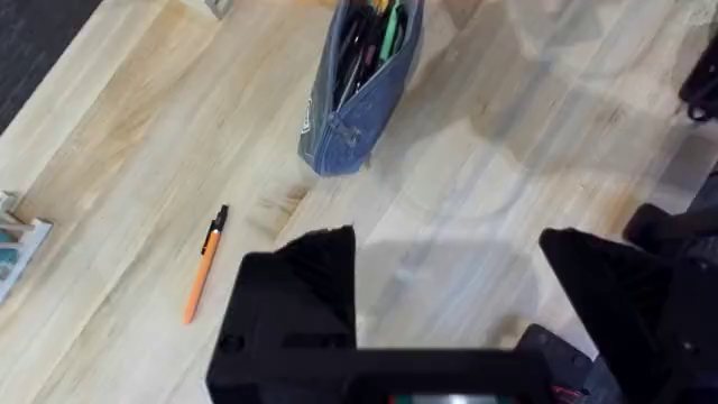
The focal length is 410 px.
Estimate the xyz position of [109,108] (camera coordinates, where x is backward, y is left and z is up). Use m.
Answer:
(-0.540, 0.326, 0.129)

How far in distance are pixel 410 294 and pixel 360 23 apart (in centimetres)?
31.2

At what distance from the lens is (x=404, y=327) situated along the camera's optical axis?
0.452 metres

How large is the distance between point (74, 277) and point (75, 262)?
1.9cm

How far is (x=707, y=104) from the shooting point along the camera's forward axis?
434mm

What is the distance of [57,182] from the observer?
53.2 centimetres

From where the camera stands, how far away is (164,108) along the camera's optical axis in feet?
1.740

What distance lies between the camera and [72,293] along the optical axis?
0.506 metres

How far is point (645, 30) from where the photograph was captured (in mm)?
469

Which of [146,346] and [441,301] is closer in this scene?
[441,301]

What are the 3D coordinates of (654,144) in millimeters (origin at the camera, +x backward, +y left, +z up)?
(-449, -329, 68)

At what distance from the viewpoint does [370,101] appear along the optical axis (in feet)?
1.399

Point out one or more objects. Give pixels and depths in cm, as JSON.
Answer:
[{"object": "orange pen", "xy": [203, 264], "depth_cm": 48.4}]

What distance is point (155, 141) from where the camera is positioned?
0.524 metres

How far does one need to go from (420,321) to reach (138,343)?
33.3cm

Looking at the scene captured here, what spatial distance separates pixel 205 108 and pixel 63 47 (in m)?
1.541

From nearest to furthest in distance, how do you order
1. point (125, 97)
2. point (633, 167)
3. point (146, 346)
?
point (633, 167), point (146, 346), point (125, 97)

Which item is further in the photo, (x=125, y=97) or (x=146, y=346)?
(x=125, y=97)
